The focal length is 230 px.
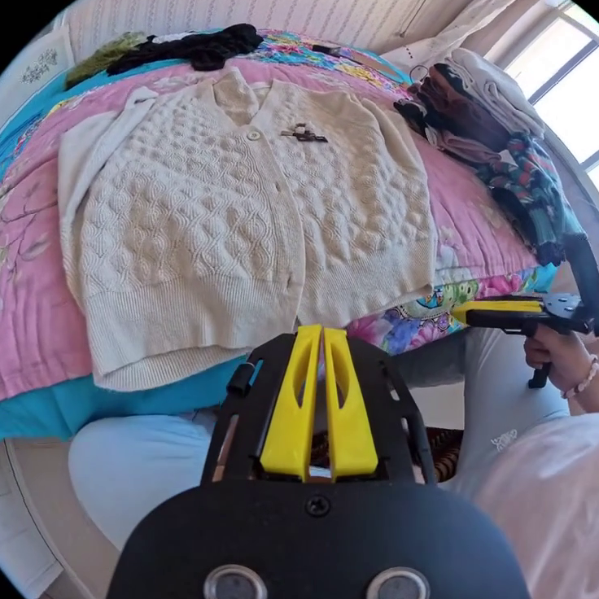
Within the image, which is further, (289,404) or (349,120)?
(349,120)

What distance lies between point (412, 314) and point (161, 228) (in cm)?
31.4

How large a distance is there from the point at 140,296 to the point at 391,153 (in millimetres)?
403

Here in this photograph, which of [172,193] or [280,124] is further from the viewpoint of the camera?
[280,124]

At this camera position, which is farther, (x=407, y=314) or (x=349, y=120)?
(x=349, y=120)

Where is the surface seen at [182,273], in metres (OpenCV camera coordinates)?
(-0.103, -0.025, 0.190)

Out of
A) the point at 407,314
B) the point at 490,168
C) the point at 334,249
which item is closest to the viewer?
the point at 334,249

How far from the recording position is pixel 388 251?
9.97 inches

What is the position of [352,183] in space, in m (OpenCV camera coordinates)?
(0.069, -0.161, 0.290)

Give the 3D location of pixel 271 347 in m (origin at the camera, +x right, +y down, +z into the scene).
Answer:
(-0.013, 0.021, 0.102)

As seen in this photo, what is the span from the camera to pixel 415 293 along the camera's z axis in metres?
0.27

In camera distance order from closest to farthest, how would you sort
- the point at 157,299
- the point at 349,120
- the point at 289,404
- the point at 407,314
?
the point at 289,404, the point at 157,299, the point at 407,314, the point at 349,120

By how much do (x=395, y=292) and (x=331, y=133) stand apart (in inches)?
11.95

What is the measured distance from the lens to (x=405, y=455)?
5.3 cm

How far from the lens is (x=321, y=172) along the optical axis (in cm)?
28.4

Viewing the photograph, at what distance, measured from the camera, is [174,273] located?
7.47 inches

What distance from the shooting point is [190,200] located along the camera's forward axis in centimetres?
20.1

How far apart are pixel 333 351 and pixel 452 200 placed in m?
0.45

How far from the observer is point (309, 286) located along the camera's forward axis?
8.76 inches

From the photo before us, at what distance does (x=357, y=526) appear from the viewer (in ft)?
0.11

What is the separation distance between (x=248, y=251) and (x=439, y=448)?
0.39m

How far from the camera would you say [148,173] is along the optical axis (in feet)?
0.67

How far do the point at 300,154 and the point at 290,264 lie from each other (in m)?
0.19
